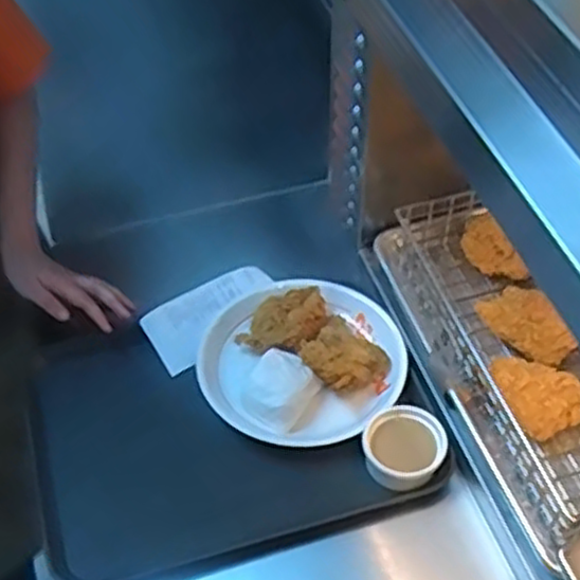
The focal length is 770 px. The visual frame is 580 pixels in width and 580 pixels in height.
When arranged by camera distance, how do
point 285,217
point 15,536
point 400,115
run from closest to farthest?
point 400,115
point 285,217
point 15,536

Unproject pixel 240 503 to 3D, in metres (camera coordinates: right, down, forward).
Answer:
(-0.049, 0.210, 0.738)

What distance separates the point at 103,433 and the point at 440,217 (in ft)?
1.453

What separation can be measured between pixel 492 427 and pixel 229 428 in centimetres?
26.8

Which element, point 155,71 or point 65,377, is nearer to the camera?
point 65,377

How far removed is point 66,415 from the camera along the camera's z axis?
2.700 ft

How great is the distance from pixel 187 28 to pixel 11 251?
1038mm

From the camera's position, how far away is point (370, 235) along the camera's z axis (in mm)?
920

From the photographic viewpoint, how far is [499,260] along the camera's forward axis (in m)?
0.861

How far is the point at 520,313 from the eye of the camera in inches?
31.19

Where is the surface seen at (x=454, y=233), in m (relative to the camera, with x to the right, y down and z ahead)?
(0.190, -0.063, 0.902)

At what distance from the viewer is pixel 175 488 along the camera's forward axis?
766 millimetres

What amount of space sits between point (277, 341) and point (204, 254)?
26.0 centimetres

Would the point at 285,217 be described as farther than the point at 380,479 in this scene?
Yes

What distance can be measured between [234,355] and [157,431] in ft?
0.385

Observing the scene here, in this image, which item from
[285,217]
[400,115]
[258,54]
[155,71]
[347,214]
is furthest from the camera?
[155,71]

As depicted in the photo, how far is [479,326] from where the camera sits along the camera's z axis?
0.834 meters

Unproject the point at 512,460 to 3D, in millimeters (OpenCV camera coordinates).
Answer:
(214, 164, 715)

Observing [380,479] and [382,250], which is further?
[382,250]

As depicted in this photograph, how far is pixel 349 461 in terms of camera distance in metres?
0.753

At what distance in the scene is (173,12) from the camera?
181.4cm

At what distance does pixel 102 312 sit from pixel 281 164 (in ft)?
2.448

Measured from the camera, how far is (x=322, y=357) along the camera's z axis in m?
0.794
